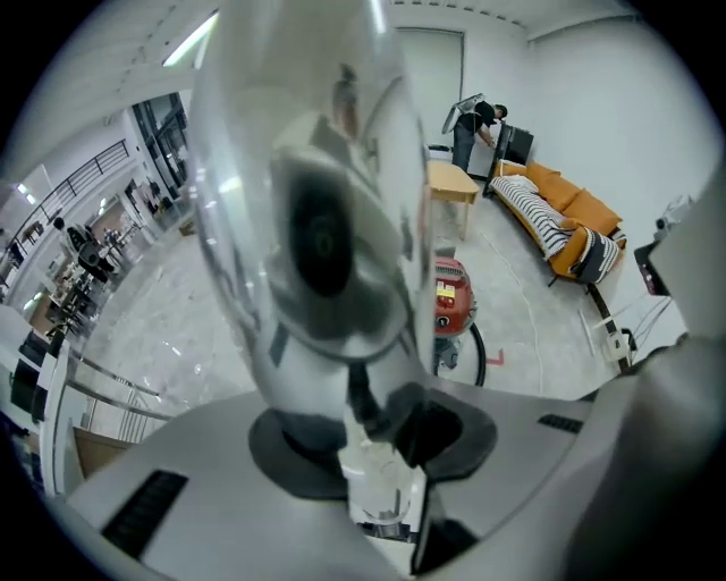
How much distance separates the camera from the spot at pixel (504, 201) in m? Approximately 1.6 m.
Checking: how far is the vacuum cleaner seen at (454, 299) from my camera right now in m? Approximately 0.5 m.
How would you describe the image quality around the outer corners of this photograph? The outer corners are darkened to black by the wide-angle lens.
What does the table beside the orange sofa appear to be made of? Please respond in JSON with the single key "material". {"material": "wood"}
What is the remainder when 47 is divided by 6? The remainder is 5.
The spot at pixel (475, 294) — depth in m? Approximately 1.0 m.
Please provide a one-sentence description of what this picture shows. A wide-angle view shows a shiny, rounded robotic structure in the foreground of a bright indoor space, with an orange sofa, a table, a red machine and a person leaning over in the background.
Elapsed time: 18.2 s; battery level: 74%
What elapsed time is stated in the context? 18.2 s
